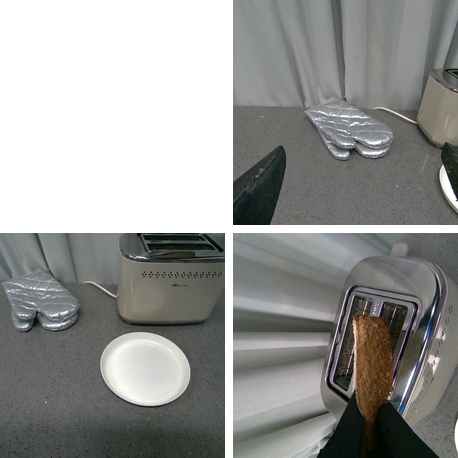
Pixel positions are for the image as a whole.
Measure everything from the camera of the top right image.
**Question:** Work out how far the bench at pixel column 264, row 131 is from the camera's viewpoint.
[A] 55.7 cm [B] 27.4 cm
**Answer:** A

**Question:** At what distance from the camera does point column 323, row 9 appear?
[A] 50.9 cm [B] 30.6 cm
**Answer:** A

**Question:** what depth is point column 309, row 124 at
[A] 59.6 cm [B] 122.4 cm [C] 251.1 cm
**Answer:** A

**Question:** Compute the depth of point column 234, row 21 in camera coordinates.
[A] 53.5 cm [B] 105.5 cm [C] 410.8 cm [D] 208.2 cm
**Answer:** A

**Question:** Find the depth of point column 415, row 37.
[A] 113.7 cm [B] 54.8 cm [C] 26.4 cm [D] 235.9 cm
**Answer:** B

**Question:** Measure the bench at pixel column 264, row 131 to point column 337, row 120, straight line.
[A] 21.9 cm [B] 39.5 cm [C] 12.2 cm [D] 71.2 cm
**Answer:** A

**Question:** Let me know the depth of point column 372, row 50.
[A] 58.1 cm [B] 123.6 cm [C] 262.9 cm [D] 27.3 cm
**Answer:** A

